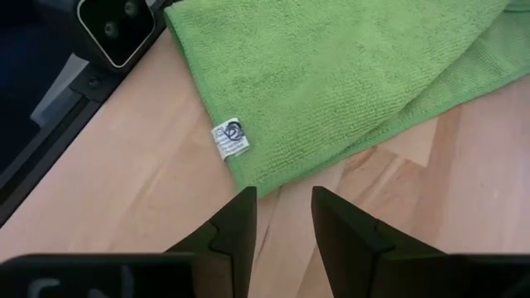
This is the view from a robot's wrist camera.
From the lens, the label is about 15.3 centimetres away.
With respect to the gripper tips, the lateral displacement of the label is 2.9 centimetres left.
In the gripper frame, the vertical correction needed to align with the label is 0.8 centimetres up.
